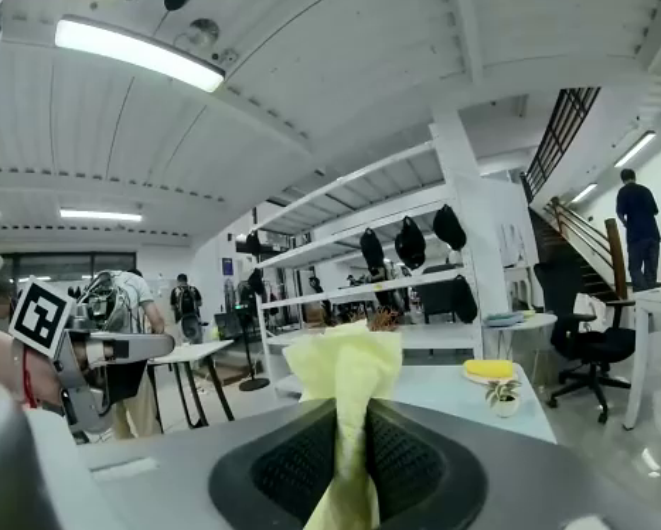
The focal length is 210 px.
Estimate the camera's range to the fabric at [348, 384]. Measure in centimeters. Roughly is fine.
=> 9 cm
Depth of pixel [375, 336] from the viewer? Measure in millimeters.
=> 102 mm
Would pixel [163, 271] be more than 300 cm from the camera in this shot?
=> Yes
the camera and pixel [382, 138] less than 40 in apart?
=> No
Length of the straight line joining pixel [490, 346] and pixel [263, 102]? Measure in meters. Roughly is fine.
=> 2.77 m
